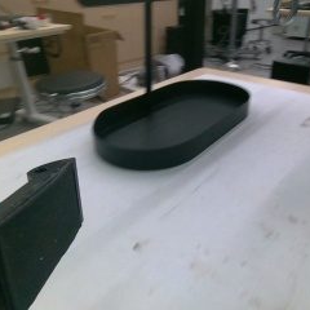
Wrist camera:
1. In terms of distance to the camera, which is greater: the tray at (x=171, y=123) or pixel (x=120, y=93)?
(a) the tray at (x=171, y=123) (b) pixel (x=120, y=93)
(b)
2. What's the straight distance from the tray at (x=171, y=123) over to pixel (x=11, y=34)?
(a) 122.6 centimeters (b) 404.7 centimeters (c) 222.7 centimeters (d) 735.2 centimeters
(a)
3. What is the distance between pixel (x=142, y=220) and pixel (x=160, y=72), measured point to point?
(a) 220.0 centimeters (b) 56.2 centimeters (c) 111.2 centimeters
(a)
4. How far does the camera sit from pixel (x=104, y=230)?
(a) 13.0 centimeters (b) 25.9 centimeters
(b)
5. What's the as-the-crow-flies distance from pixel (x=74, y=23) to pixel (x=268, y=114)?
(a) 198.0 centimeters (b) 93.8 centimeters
(a)
